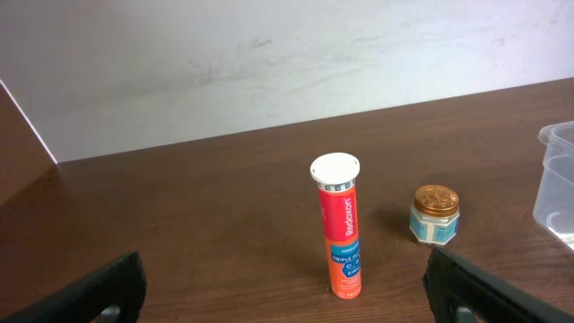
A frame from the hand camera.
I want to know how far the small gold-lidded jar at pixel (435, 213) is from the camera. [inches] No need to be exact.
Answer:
I'd estimate 11 inches.
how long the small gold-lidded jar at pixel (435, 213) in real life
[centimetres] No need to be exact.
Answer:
It measures roughly 6 centimetres.
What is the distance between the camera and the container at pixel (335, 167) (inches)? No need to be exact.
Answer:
Depth: 8 inches.
